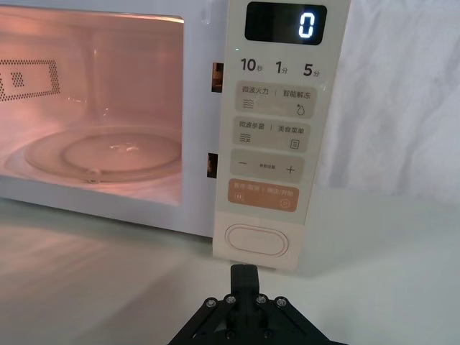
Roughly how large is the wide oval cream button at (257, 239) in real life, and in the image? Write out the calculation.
True size ≈ 5.7 cm
Edge pixels: (226, 234), (287, 245)
Size in the image = √((287 − 226)² + (245 − 234)²) = 62 px
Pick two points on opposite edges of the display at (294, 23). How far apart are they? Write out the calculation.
True size ≈ 5.2 cm
Edge pixels: (246, 21), (324, 25)
Size in the image = √((324 − 246)² + (25 − 21)²) = 78 px
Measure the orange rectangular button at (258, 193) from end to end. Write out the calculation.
True size ≈ 5.9 cm
Edge pixels: (228, 189), (297, 200)
Size in the image = √((297 − 228)² + (200 − 189)²) = 70 px
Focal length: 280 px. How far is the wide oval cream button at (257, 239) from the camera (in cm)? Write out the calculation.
Depth = focal length × true size ÷ size in the image = 280 × 5.7 ÷ 62 = 25.7 cm
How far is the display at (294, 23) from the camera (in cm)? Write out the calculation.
Depth = focal length × true size ÷ size in the image = 280 × 5.2 ÷ 78 = 18.7 cm
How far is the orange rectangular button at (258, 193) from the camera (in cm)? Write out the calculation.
Depth = focal length × true size ÷ size in the image = 280 × 5.9 ÷ 70 = 23.6 cm
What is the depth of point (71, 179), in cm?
32.4
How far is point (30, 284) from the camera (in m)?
0.243
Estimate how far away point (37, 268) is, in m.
0.260
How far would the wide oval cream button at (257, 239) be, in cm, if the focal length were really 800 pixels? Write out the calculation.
Depth = focal length × true size ÷ size in the image = 800 × 5.7 ÷ 62 = 73.5 cm
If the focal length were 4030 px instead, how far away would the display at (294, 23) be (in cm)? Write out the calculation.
Depth = focal length × true size ÷ size in the image = 4030 × 5.2 ÷ 78 = 268.7 cm
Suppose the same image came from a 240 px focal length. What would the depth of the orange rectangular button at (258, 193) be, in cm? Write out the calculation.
Depth = focal length × true size ÷ size in the image = 240 × 5.9 ÷ 70 = 20.2 cm
